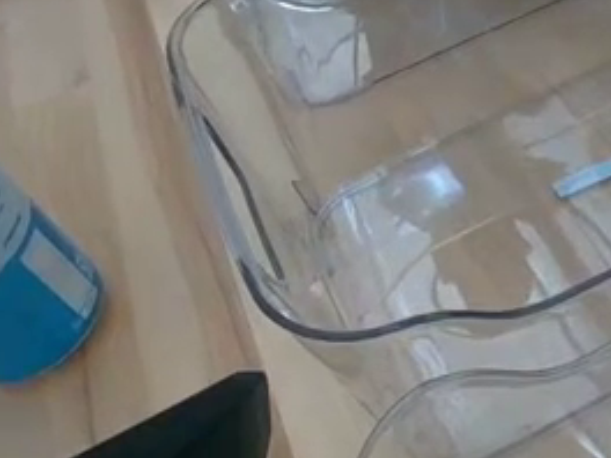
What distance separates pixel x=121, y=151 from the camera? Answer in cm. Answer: Around 42.3 centimetres.
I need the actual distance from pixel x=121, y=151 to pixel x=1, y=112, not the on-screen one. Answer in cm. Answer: Around 10.8 centimetres.
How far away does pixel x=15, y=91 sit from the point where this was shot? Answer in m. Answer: Around 0.497 metres.
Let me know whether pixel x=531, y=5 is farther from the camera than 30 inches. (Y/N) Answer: N.
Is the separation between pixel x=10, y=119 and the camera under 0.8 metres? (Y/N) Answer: Y.
